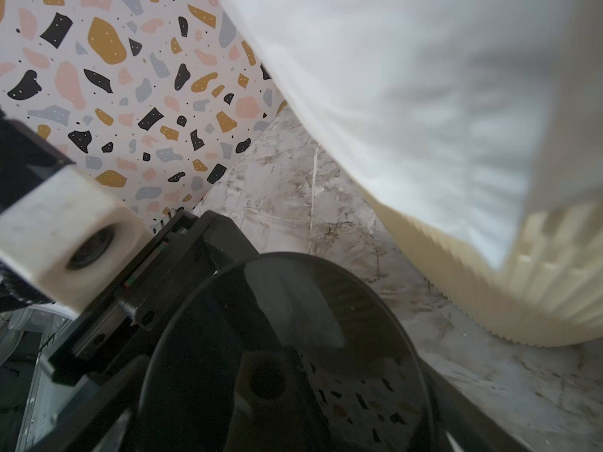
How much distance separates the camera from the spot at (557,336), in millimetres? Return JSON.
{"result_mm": 178}
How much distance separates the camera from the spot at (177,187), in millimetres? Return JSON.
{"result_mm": 625}
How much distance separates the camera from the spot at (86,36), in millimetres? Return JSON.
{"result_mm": 414}
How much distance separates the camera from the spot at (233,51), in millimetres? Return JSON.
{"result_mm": 546}
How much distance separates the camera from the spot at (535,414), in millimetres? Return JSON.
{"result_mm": 212}
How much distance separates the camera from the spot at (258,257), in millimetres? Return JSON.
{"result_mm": 99}
